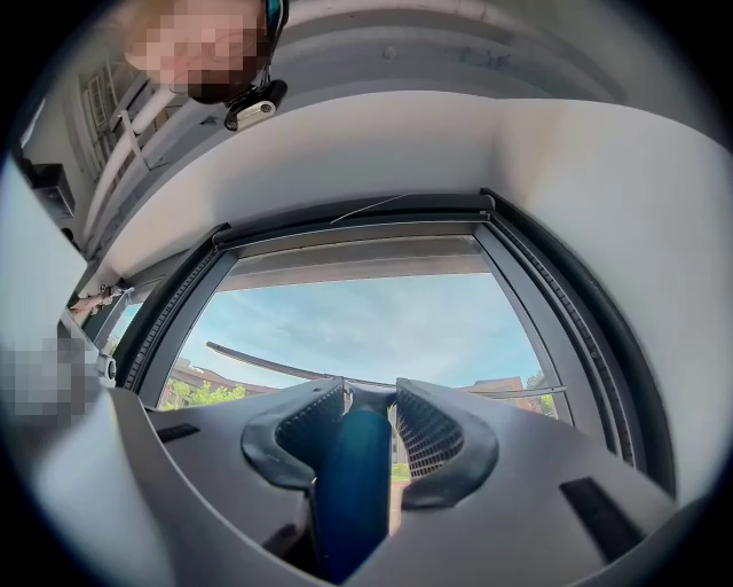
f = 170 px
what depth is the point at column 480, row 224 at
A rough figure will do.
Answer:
39 centimetres
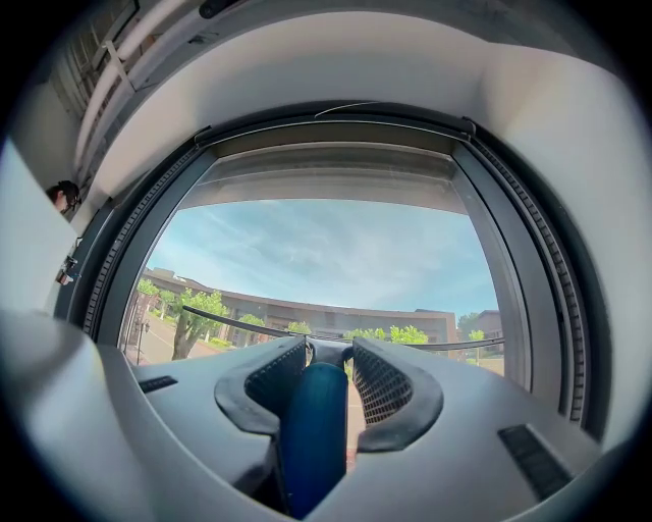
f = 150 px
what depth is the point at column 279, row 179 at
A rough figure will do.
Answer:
41 centimetres
